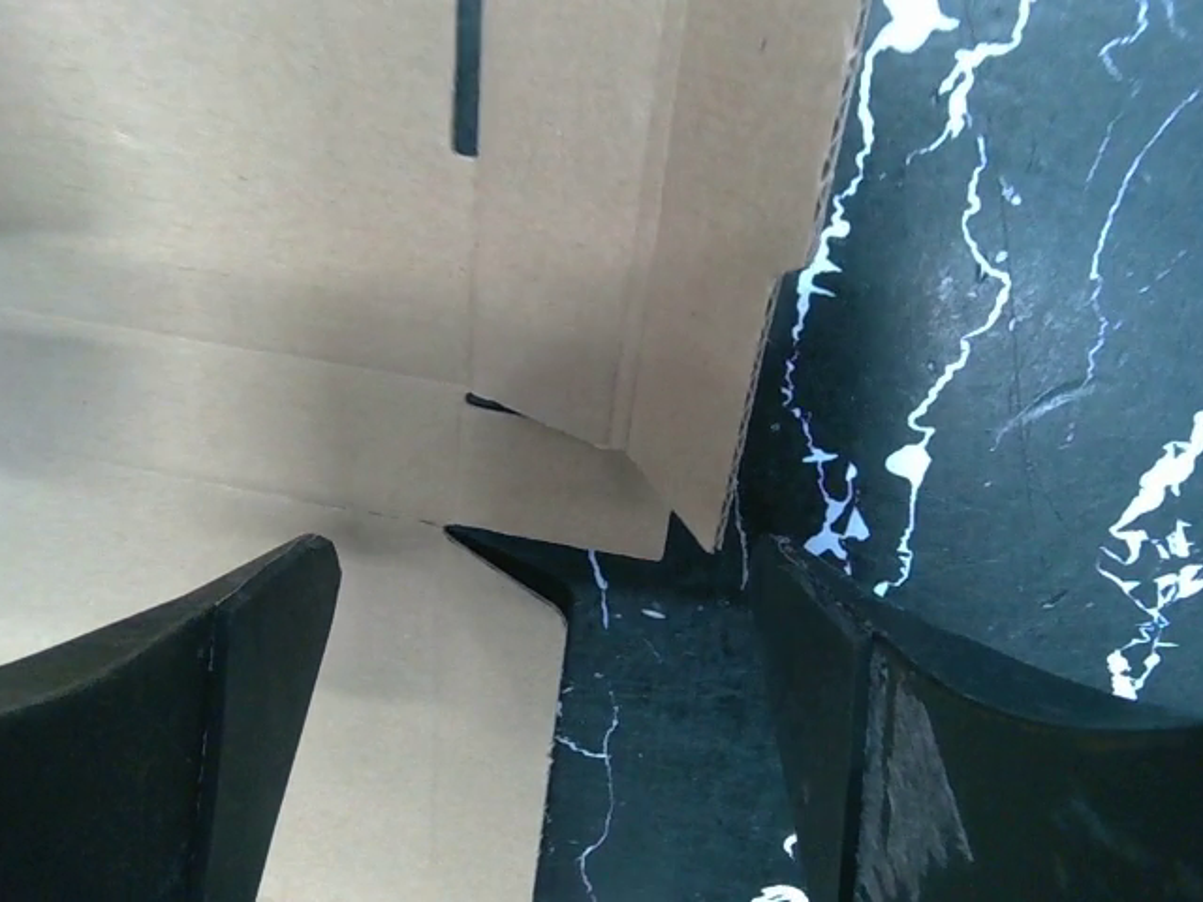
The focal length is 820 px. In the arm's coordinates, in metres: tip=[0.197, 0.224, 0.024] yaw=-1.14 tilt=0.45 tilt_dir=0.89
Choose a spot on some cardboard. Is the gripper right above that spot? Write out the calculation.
Cardboard: at (155, 186)
Going straight down, the gripper lands at: (549, 527)
Gap right in the picture ≈ -0.067 m
Gap up in the picture ≈ 0.063 m
Picture right, in the arm's axes = (cos(yaw), sin(yaw)) = (cos(-1.14), sin(-1.14)) = (0.418, -0.909)
Picture up, in the arm's axes = (-sin(yaw), cos(yaw)) = (0.909, 0.418)
Move = gap right × picture right + gap up × picture up = -0.067 × (0.418, -0.909) + 0.063 × (0.909, 0.418) = (0.029, 0.087) m
Goal = tip + move = (0.197, 0.224) + (0.029, 0.087) = (0.226, 0.311) m
Length of the move = √(0.029² + 0.087²) = 0.092 m
Lined up (within 0.02 m)? 0.092 ≥ 0.02, so no
